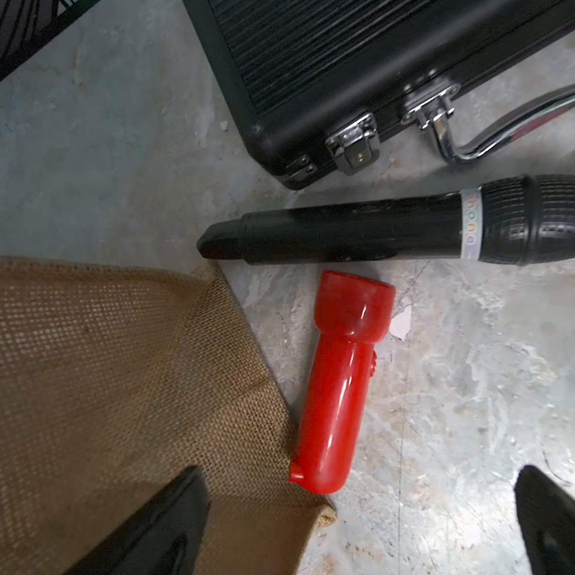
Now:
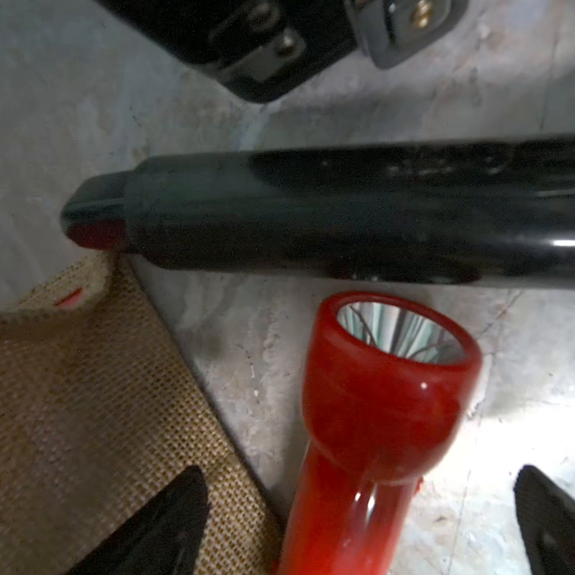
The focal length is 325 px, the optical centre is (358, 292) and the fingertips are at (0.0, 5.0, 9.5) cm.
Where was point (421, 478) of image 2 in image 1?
[371, 346]
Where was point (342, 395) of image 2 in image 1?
[333, 296]
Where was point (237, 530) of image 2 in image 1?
[272, 420]
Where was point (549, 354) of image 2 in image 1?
[438, 302]
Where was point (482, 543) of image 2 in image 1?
[418, 424]
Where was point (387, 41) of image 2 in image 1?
[349, 166]
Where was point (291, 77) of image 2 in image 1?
[310, 179]
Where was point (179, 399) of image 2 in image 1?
[244, 340]
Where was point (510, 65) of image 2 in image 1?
[404, 172]
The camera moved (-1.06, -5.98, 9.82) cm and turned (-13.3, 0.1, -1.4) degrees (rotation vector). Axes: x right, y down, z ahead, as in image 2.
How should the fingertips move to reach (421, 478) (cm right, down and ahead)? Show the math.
Same point in image 1: (371, 346)
Lens distortion: small
With the camera's turn undone = (371, 346) rotated by (13.3, -0.1, 1.4) degrees = (370, 270)
Disparity in y = 270 - 478 = -208 px
Pixels from centre = 270 - 292 = -22 px
Depth = (focal length · move down - pixels from centre · move ahead) / disparity = (325 · (-5.98) - (-22) · 9.82) / (-208) = (-1943.5 - (-216.04)) / (-208) = -1727.46 / (-208) = 8.3 cm
Right of the camera ≈ 1.6 cm
Down from the camera ≈ 4.4 cm
From the fingertips = (right, down, depth) - fingertips = (1.6, 4.4, 8.3) - (0.0, 5.0, 9.5) = (1.6, -0.6, -1.2) cm
If I closed now, would that point be between the fingertips? maybe
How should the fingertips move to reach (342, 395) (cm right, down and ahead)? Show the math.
Same point in image 1: (333, 296)
Lens distortion: small
With the camera's turn undone = (333, 296) rotated by (13.3, -0.1, 1.4) degrees = (333, 219)
Disparity in y = 219 - 395 = -176 px
Pixels from centre = 219 - 292 = -73 px
Depth = (focal length · move down - pixels from centre · move ahead) / disparity = (325 · (-5.98) - (-73) · 9.82) / (-176) = (-1943.5 - (-716.86)) / (-176) = -1226.64 / (-176) = 7.0 cm
Right of the camera ≈ -0.3 cm
Down from the camera ≈ 2.0 cm
From the fingertips = (right, down, depth) - fingertips = (-0.3, 2.0, 7.0) - (0.0, 5.0, 9.5) = (-0.3, -3.0, -2.5) cm
If I closed now, would that point be between the fingertips? no
